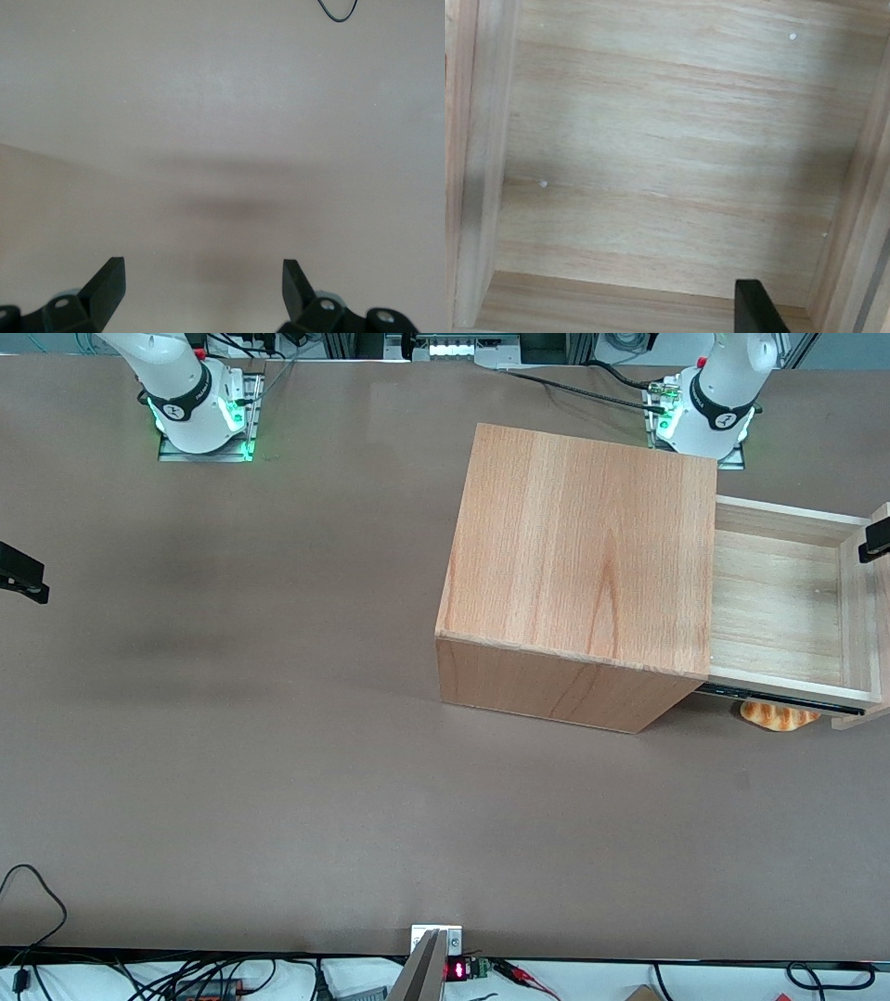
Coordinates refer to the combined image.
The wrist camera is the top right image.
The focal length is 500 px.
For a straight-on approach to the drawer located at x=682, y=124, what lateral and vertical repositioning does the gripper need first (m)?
Move the gripper 0.06 meters right and 0.00 meters up.
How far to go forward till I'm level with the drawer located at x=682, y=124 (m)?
That'd be 0.21 meters.
